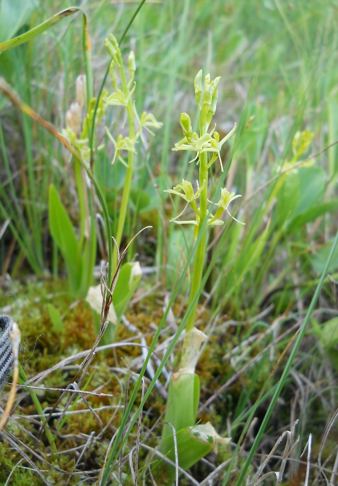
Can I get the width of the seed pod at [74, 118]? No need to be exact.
approximately 6mm
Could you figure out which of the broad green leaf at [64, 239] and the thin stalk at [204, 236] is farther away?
the broad green leaf
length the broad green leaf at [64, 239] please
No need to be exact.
approximately 51mm
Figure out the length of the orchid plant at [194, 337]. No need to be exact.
approximately 133mm
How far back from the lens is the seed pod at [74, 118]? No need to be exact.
approximately 179mm
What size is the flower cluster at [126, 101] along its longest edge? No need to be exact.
approximately 48mm
